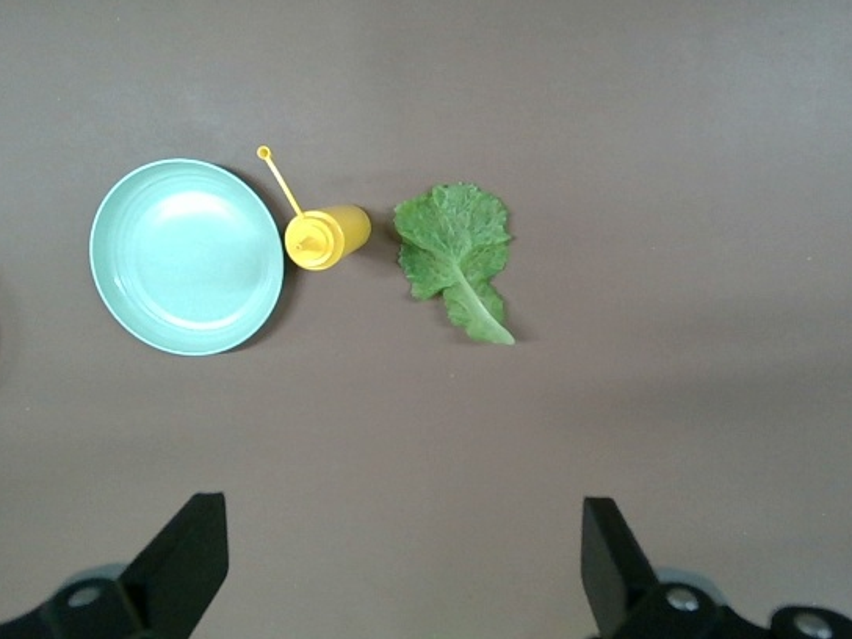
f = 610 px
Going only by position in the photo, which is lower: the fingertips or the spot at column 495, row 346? the fingertips
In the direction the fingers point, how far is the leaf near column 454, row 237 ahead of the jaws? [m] 0.443 m
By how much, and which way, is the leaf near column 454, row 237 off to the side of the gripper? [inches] 0.8 in right
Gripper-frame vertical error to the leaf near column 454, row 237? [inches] 2.4 in up
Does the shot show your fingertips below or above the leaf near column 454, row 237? below
